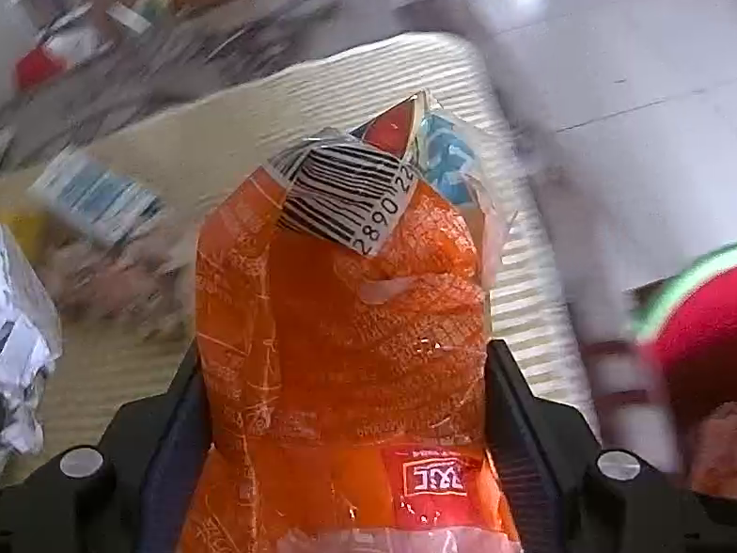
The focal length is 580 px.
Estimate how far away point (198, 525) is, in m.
0.099
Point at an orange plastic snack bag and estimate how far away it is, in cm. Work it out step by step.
Location: (346, 355)
Edges: (207, 394), (488, 346)
Apparent size = sqrt((488 - 207)**2 + (394 - 346)**2) = 285 px
Actual size ~ 4.9 cm
Depth = focal length * actual size / apparent size = 580 * 4.9 / 285 = 10.0 cm
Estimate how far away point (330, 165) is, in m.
0.098
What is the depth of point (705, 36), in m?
1.559
